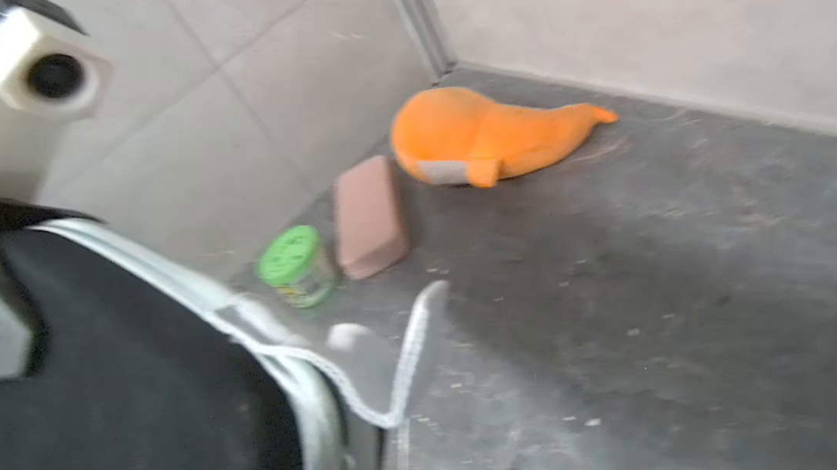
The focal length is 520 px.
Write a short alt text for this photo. An orange plush toy, a pink block and a green-lidded container sit on a grey surface near a gripper.
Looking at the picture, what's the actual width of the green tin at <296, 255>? 7.7 cm
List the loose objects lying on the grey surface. Orange plush toy, pink rounded block, green-lidded container
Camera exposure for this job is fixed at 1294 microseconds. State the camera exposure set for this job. 1294 microseconds
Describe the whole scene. An orange plush toy with a tapering tail lies on a scuffed grey surface near a corner between pale walls. Beside it are a pinkish rounded block and a small container with a green lid. Black and whitish parts of the gripper fill the left side of the slightly blurry view.
